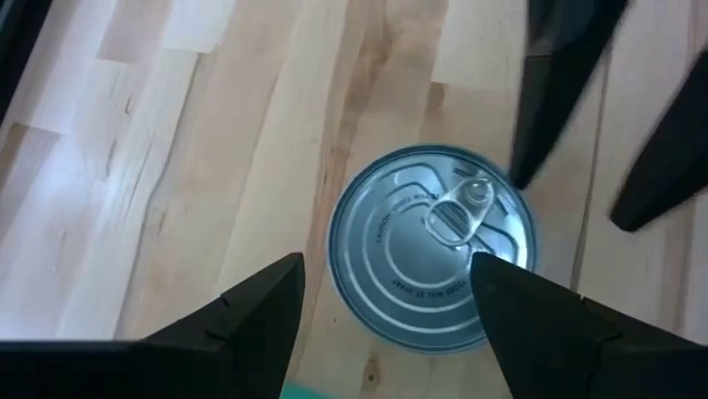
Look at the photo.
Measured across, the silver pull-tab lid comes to 1.8 centimeters.
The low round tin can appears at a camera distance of 14.2 centimeters.
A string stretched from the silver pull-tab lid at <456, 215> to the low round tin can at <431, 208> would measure 1.0 centimeters.
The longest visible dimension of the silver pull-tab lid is 3.1 centimeters.
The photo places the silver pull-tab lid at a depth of 14.1 centimeters.
